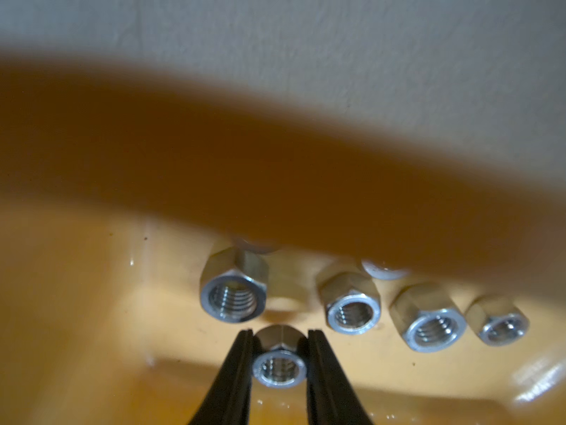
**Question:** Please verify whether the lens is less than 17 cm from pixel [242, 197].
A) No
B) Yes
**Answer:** B

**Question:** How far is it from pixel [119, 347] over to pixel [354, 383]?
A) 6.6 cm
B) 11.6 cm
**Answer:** B

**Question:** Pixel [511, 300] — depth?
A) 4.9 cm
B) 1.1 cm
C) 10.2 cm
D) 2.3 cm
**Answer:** C

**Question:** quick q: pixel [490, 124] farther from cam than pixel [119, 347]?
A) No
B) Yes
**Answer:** A

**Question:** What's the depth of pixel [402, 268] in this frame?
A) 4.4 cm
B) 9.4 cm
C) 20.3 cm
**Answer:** B

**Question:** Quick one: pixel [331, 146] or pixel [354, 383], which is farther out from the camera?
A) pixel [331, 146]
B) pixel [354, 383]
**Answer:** B

